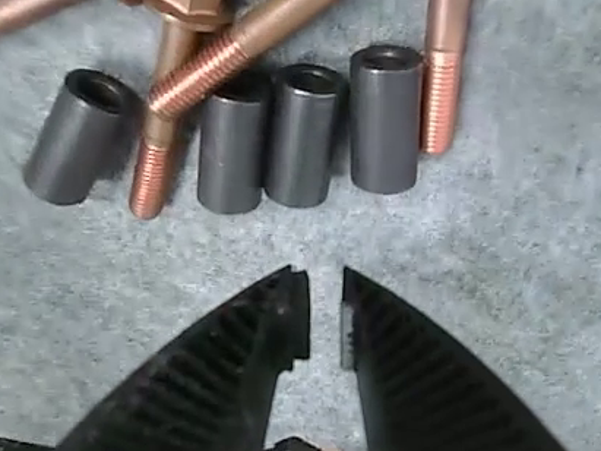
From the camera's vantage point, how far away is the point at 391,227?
0.629ft

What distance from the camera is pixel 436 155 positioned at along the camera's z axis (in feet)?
0.579

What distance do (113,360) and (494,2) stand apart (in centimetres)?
17.2

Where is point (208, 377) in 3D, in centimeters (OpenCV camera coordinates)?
(-1.4, 2.4, 10.7)

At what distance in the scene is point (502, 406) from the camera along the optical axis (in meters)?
0.096

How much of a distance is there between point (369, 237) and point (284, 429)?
0.095m

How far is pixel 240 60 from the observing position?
15.4 cm

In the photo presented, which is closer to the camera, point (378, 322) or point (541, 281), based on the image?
point (378, 322)

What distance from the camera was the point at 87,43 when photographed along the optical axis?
170 millimetres

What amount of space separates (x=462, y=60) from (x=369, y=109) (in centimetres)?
2.6

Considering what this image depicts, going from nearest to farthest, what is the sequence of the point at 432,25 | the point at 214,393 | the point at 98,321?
the point at 214,393
the point at 432,25
the point at 98,321

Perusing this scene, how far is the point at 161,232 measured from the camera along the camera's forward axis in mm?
202

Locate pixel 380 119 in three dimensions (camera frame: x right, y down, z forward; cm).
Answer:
(1.9, -2.6, 15.8)

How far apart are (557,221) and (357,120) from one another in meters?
0.068

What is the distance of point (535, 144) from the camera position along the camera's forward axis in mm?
171

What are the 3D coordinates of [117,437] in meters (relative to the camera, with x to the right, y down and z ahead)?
(-0.025, 0.029, 0.094)

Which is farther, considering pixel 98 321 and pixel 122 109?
pixel 98 321

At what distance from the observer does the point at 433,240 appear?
193 mm

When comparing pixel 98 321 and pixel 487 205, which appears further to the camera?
pixel 98 321

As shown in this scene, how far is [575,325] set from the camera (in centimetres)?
20.6

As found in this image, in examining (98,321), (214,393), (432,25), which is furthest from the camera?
(98,321)

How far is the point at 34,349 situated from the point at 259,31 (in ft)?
0.487
